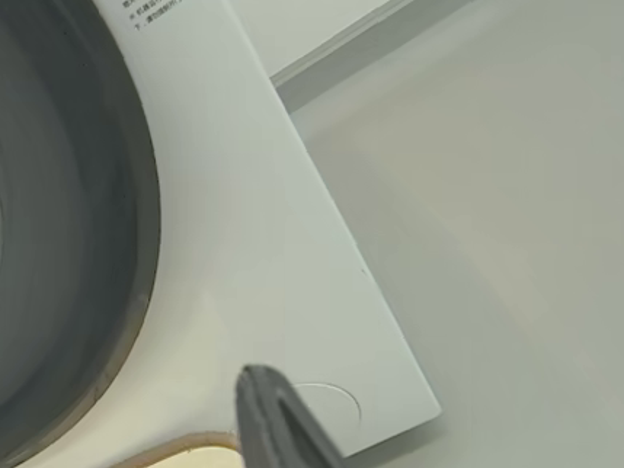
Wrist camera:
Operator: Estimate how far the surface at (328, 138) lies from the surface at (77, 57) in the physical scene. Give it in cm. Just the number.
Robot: 72.7
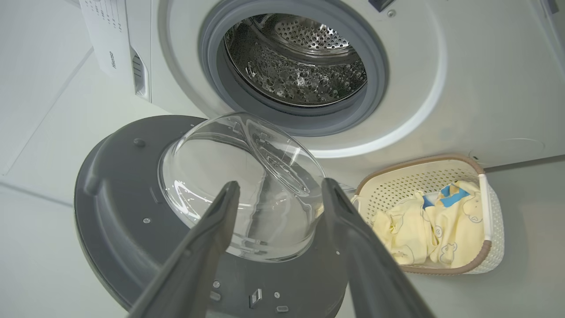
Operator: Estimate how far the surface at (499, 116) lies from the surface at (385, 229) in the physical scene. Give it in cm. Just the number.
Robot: 34.7
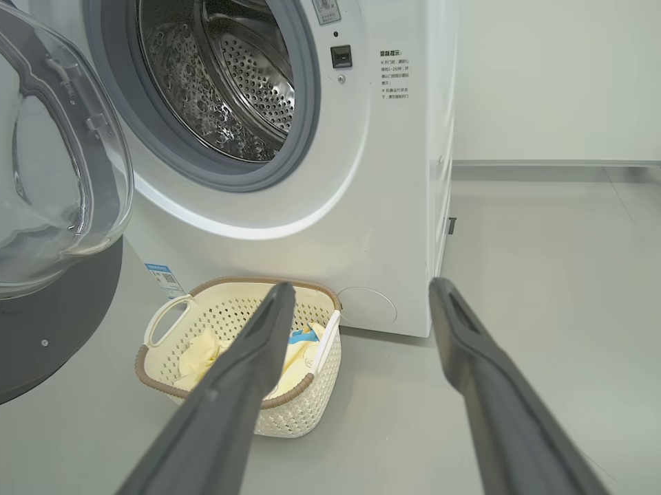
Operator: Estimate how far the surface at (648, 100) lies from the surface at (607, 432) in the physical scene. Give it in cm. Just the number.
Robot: 80.5
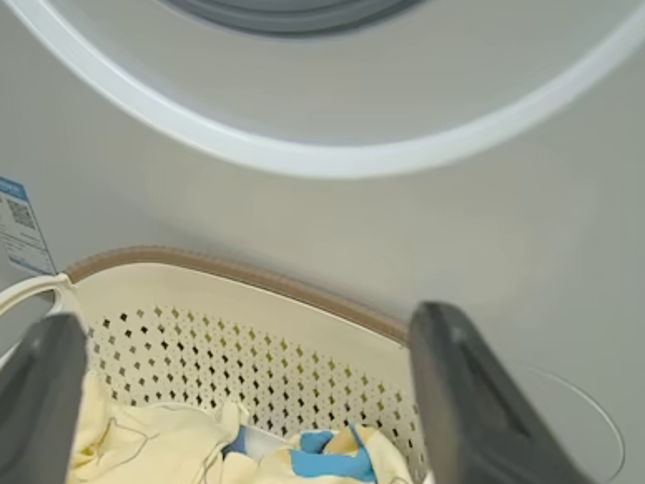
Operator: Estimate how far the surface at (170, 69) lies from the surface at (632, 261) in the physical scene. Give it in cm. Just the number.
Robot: 27.9
